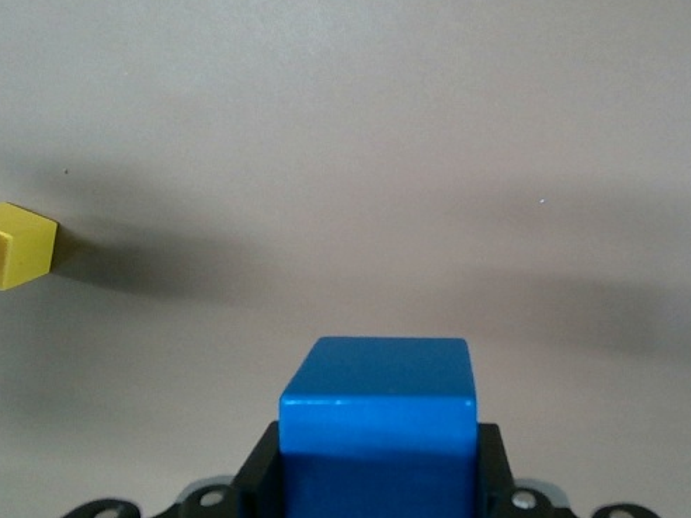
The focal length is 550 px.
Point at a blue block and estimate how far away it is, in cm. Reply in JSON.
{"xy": [378, 472], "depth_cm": 13.3}
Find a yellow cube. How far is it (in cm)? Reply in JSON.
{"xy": [20, 242], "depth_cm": 42.1}
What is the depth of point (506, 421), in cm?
46.9
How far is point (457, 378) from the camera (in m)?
0.143
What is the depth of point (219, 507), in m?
0.110
